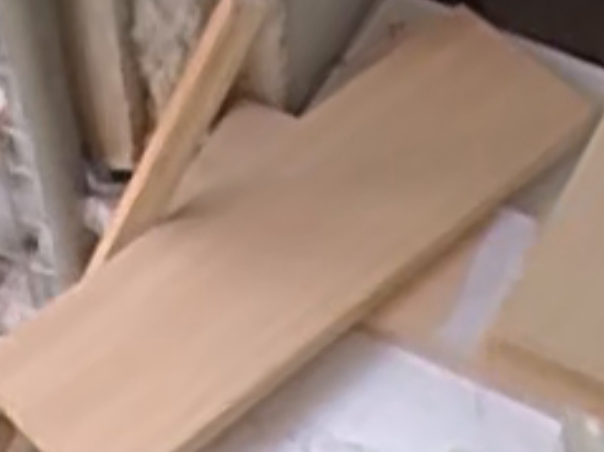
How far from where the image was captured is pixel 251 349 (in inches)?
35.83

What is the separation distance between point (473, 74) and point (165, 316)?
247mm

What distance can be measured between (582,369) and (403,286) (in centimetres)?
49.7

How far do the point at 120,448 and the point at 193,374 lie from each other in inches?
2.28

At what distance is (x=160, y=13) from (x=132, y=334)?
0.19 m

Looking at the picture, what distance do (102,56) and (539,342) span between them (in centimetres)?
58.8

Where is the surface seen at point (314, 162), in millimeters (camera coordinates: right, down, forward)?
(8, -38, 985)

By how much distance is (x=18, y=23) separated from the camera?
97.5cm

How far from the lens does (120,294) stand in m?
0.93

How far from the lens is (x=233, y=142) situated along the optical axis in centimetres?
102.4

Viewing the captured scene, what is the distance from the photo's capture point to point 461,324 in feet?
3.07

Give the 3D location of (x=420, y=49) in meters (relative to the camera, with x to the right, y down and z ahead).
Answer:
(0.075, -0.112, 1.031)

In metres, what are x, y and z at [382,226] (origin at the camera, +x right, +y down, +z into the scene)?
(0.047, 0.000, 0.953)

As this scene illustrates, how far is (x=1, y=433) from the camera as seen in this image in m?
1.27

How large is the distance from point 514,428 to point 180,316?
19.9cm

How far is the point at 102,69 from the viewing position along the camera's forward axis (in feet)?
3.30

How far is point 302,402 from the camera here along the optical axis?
0.93 meters

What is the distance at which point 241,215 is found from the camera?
38.12 inches
